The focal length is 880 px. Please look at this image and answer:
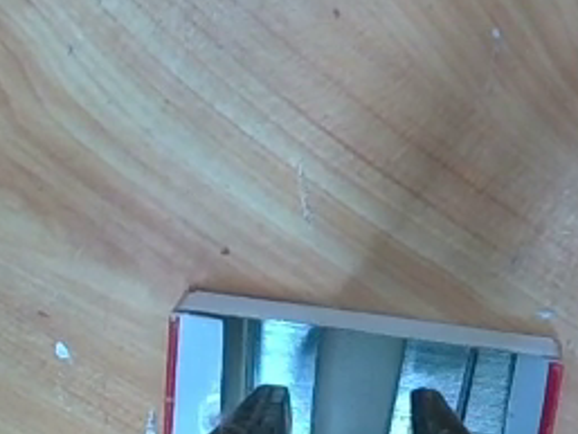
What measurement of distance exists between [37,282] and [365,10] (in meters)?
0.08

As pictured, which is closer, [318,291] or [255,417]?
[255,417]

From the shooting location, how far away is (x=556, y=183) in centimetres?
14.5

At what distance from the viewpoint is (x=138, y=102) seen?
15.2 cm

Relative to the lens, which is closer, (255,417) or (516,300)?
(255,417)

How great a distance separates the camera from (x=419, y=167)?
14.8 cm

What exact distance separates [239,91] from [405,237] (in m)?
0.04

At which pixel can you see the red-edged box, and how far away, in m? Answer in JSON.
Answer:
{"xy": [347, 318], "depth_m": 0.155}

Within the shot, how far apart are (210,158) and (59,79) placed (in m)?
0.03

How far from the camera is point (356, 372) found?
154 millimetres

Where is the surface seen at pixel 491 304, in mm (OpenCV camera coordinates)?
(36, 16, 152)

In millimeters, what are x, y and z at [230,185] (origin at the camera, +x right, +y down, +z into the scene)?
(-10, -5, 153)

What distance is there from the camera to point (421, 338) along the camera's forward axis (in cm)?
15.2

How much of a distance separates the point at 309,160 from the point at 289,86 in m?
0.01

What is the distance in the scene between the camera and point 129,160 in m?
0.15

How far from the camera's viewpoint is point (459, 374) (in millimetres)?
152

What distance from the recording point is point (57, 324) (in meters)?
0.17
